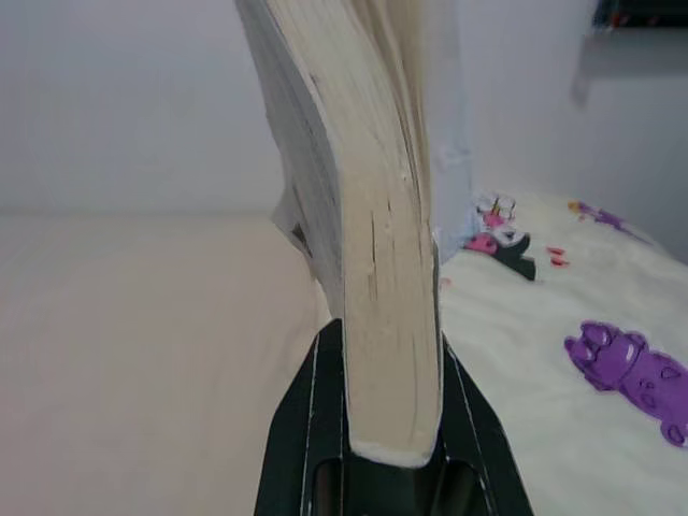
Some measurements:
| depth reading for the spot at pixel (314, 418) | 6.7cm |
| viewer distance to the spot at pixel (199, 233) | 83.6cm |
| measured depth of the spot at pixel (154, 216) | 87.9cm |
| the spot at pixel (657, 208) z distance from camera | 89.9cm |
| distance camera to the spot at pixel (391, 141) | 9.2cm |
